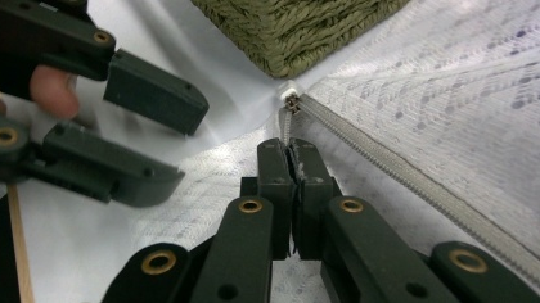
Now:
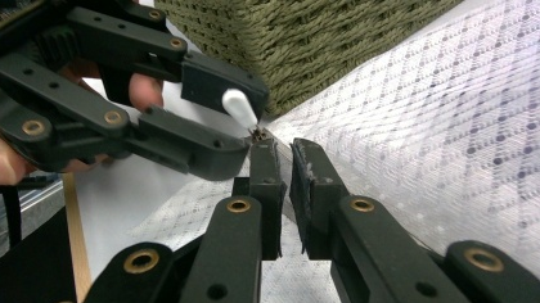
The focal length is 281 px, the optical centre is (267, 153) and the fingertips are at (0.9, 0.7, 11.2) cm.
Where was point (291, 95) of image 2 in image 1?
[303, 49]
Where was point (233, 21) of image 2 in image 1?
out of view
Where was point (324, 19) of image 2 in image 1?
out of view
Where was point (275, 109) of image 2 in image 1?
[282, 68]
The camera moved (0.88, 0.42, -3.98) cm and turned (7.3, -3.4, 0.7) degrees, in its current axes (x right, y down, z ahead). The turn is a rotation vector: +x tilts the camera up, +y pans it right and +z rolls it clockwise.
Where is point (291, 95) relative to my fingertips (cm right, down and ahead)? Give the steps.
Same point in image 1: (303, 49)
Lens distortion: small
With the camera's turn undone = (303, 49) rotated by (-7.3, 3.4, -0.7) degrees = (317, 87)
Shift in x = 317 - 291 = 26 px
Pixels from centre = 317 - 267 = 50 px
Depth = (focal length * move right - pixels from centre * move ahead) / shift = (281 * 0.88 - 50 * (-3.98)) / 26 = (247.28 - (-199)) / 26 = 446.28 / 26 = 17.2 cm
Right of the camera = (x - centre x) * depth / focal length = (291 - 267) * 17.2 / 281 = 1.5 cm
Down from the camera = (y - centre y) * depth / focal length = (95 - 153) * 17.2 / 281 = -3.6 cm
Offset = (right, down, depth) - fingertips = (1.5, -3.6, 17.2) - (0.9, 0.7, 11.2) = (0.6, -4.3, 6.0) cm
Would the fingertips close on that exact spot? no
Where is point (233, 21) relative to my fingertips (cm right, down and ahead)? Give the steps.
Same point in image 1: out of view, so can't triangulate
Depth: about 14.0 cm
Right of the camera = (x - centre x) * depth / focal length = (233 - 267) * 14.0 / 281 = -1.7 cm
Down from the camera = (y - centre y) * depth / focal length = (21 - 153) * 14.0 / 281 = -6.6 cm
Offset = (right, down, depth) - fingertips = (-1.7, -6.6, 14.0) - (0.9, 0.7, 11.2) = (-2.6, -7.3, 2.8) cm
Would the fingertips close on that exact spot? no
